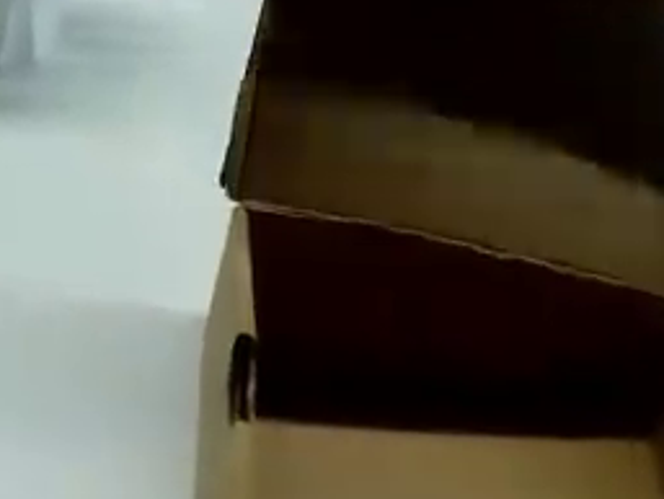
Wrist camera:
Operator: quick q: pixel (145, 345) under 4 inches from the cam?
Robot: No
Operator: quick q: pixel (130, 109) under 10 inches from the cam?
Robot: No
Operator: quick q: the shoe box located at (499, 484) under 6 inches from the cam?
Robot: No
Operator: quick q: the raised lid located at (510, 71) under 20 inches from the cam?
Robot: Yes
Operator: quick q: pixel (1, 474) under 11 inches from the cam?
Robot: Yes
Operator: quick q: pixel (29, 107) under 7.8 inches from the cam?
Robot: No
